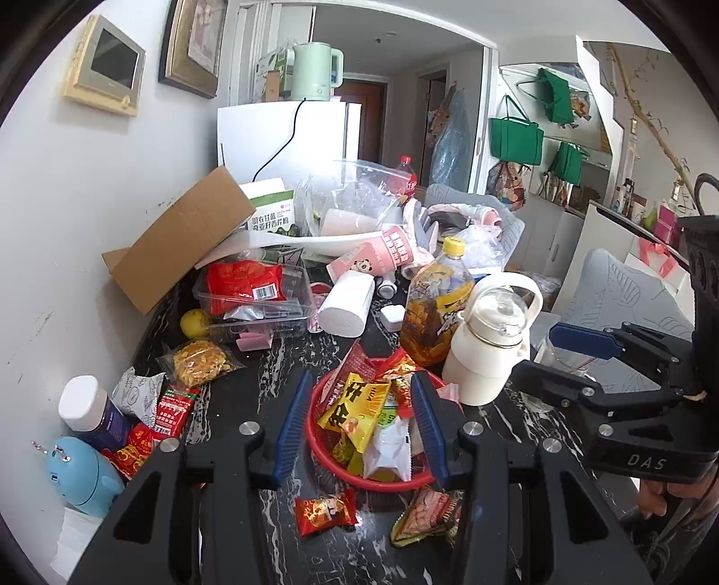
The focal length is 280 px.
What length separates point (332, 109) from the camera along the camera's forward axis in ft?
2.550

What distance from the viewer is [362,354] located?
1.077 feet

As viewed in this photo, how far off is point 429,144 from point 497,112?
72.7 cm

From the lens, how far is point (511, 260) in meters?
2.137

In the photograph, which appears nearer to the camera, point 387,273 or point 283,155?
point 387,273

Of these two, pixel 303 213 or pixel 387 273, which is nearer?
pixel 387 273

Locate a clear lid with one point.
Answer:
(500, 312)

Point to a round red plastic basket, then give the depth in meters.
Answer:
(315,432), 0.262 meters

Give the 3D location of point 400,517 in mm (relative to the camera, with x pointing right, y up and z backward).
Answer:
(43, -216, -217)

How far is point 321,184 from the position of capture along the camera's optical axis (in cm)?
59.0

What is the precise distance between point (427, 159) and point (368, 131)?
1245mm

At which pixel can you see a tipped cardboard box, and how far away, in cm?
[180,239], 31.0 cm

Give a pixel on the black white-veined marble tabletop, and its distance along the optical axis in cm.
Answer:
(288, 356), 42.7 cm

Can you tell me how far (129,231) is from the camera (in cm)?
38.3

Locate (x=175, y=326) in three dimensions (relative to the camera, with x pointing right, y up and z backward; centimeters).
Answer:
(-35.8, -4.3, -45.7)

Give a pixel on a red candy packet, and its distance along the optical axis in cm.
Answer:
(326, 511), 21.0 cm

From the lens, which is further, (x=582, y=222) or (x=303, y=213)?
(x=582, y=222)

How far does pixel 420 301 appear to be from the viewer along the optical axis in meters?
0.371

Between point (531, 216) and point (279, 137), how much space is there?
205.2 cm

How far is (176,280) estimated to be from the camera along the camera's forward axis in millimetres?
325

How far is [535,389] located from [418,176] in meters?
3.091

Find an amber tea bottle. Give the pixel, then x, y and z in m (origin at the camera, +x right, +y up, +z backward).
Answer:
(434, 306), at (0.101, -0.003, -0.355)

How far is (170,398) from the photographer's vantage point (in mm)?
313
